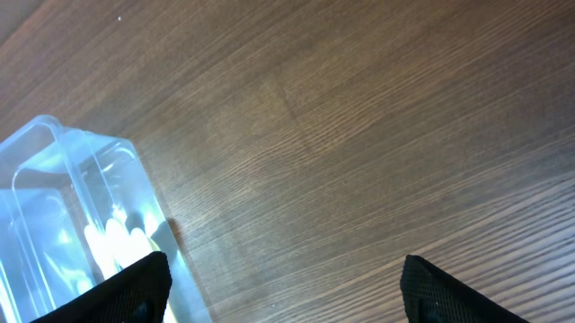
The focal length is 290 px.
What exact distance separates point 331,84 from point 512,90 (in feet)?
0.51

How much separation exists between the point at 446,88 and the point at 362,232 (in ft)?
0.50

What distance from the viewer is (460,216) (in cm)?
25.5

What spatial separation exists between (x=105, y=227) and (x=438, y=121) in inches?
15.44

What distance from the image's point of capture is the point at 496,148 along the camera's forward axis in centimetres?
24.9

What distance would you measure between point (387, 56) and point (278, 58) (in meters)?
0.11

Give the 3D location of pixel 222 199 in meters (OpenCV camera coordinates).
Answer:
(-0.068, 0.043, 0.319)

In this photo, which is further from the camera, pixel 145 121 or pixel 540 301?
pixel 145 121

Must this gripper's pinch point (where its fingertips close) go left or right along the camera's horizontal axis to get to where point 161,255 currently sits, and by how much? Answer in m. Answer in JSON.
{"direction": "left", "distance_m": 0.038}

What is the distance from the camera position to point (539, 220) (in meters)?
0.24

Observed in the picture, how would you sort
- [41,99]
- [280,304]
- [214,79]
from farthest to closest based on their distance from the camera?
[41,99]
[214,79]
[280,304]

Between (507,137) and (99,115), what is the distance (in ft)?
1.47

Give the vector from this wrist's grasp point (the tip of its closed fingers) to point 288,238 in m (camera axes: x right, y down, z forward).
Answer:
(0.004, 0.044, 0.202)

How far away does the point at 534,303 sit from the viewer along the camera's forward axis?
0.24 m

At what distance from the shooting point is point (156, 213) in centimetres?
34.0

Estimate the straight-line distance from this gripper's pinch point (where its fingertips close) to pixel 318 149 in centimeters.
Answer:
20.5

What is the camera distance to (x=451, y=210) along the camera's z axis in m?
0.26

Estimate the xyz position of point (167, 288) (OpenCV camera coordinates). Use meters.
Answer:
(-0.038, 0.042, 0.095)

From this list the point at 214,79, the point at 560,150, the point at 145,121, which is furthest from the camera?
the point at 145,121

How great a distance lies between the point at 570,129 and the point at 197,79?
353 millimetres

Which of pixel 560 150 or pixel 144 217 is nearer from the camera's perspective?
pixel 560 150

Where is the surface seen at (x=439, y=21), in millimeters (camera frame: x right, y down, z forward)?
(142, -127, 265)

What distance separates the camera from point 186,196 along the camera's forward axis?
0.33 m

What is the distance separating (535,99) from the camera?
0.24 m

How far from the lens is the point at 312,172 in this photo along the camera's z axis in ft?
0.96

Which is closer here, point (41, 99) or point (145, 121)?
point (145, 121)

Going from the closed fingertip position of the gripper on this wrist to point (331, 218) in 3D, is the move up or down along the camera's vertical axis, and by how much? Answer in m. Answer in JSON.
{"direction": "down", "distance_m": 0.022}
